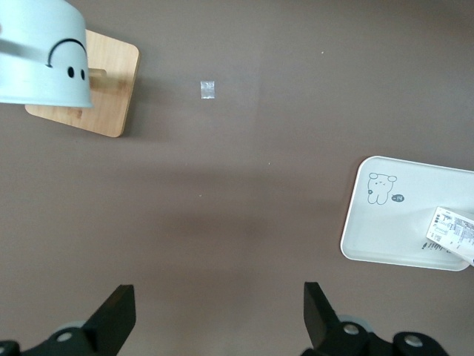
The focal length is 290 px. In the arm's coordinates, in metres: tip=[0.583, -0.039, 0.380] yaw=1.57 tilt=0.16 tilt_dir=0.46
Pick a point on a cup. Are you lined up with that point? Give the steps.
Cup: at (41, 55)
Spot straight below the gripper: (219, 168)
Gap right in the image ≈ -0.139 m
Gap up in the image ≈ 0.146 m
Image right, in the arm's axes = (cos(yaw), sin(yaw)) = (cos(1.57), sin(1.57)) = (0.001, 1.000)
Image up, in the arm's axes = (-sin(yaw), cos(yaw)) = (-1.000, 0.001)
Move = gap right × image right + gap up × image up = -0.139 × (0.001, 1.000) + 0.146 × (-1.000, 0.001) = (-0.146, -0.139) m
Target = tip + move = (0.583, -0.039) + (-0.146, -0.139) = (0.437, -0.178) m
Length of the move = √((-0.146)² + (-0.139)²) = 0.202 m
Lined up (within 0.02 m)? 0.202 ≥ 0.02, so no
